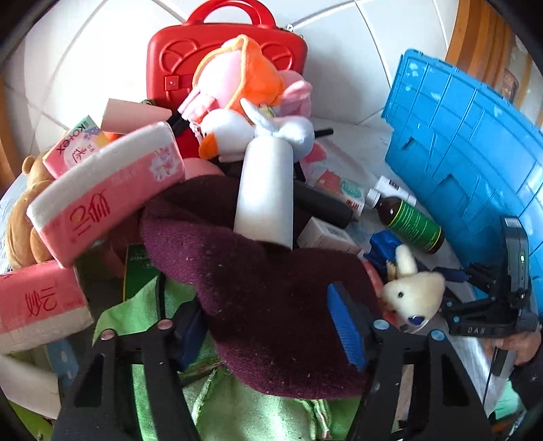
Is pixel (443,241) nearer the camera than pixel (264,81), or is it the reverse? pixel (264,81)
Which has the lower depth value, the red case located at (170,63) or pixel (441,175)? red case located at (170,63)
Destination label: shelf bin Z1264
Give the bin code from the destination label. Z1264
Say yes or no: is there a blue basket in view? Yes, on the right
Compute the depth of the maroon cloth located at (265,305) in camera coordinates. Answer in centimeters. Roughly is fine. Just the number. 10
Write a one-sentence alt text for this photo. A gripper with dark fingers reaches toward a dark maroon cloth amid a jumble of toys, boxes and household items.
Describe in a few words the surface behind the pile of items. White, with thin seam-like lines
